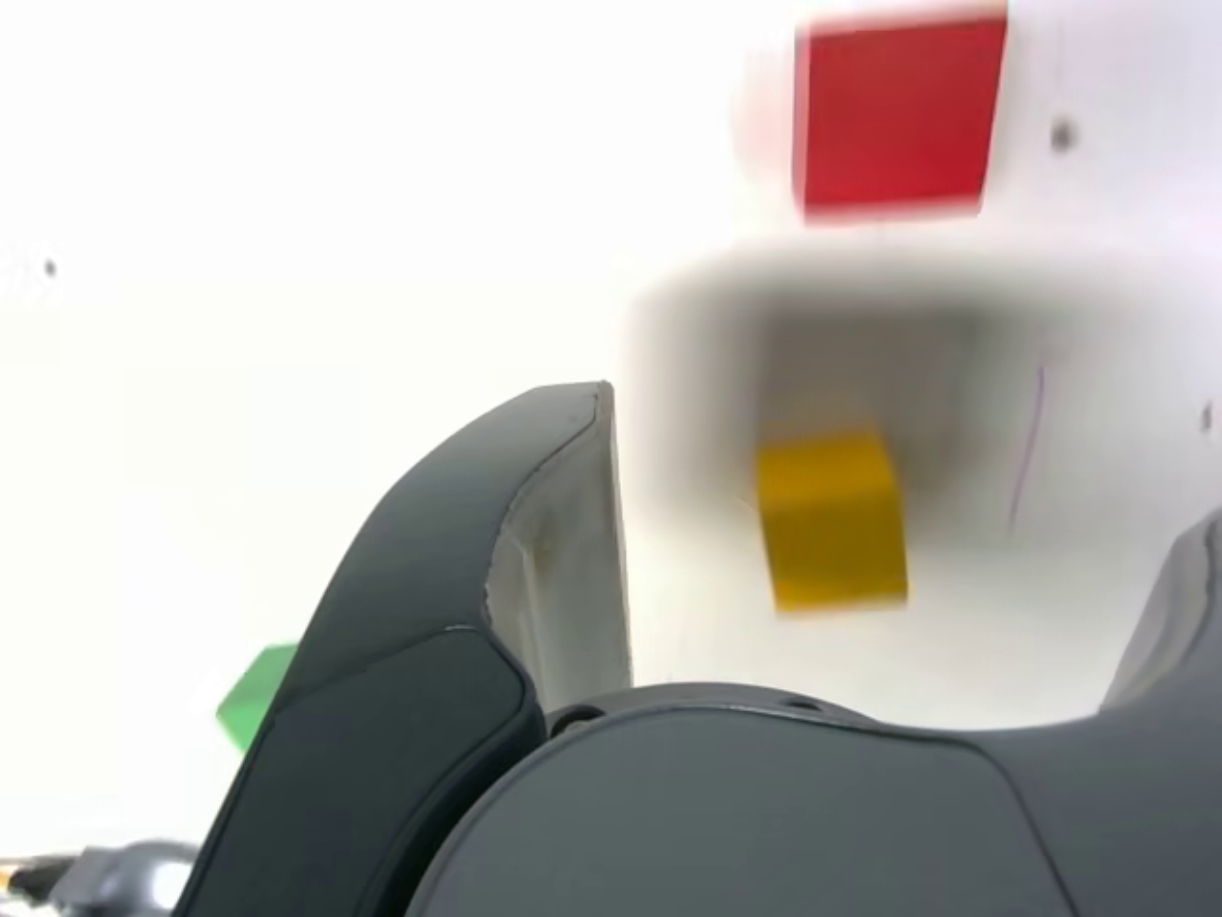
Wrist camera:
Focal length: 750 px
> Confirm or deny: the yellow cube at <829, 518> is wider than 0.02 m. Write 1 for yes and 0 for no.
1
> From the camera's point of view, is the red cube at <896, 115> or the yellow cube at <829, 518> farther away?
The yellow cube.
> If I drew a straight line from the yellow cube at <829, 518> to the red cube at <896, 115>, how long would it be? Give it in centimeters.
10.8 cm.
